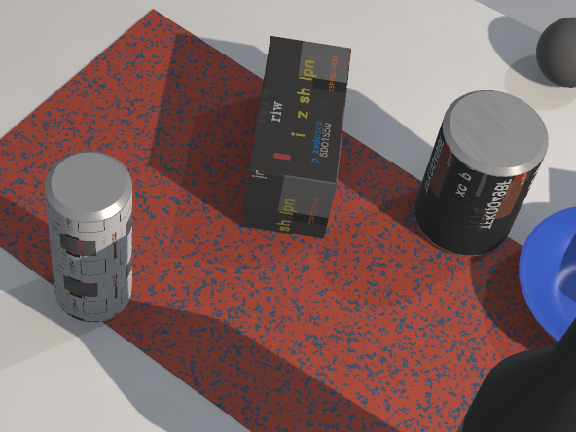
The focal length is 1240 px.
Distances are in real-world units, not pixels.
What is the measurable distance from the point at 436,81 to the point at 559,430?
0.46m

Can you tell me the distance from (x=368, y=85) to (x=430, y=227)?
0.504 feet

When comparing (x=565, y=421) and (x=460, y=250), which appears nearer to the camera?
(x=565, y=421)

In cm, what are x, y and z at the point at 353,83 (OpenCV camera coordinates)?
(5.3, -10.7, 100.3)

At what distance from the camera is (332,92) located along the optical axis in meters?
0.90

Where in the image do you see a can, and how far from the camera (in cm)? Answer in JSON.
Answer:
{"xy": [90, 234], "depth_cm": 76.1}

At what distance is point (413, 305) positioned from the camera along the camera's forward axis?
35.12 inches

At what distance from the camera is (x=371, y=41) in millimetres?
1031

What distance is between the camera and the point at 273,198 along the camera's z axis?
87.9cm

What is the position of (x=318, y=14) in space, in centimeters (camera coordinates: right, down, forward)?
(2.6, -16.9, 104.1)

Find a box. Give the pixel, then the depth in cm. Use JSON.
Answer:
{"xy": [298, 137], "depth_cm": 87.5}

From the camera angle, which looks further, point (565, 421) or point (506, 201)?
point (506, 201)

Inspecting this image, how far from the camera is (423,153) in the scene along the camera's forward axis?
3.186ft

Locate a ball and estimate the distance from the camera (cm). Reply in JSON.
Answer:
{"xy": [571, 52], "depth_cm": 98.1}

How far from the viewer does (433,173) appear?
0.88 m

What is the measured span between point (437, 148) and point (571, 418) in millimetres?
301

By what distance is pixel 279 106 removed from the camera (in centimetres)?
88.9

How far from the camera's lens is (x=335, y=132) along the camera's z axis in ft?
2.89

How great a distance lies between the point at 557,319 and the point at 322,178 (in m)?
0.20
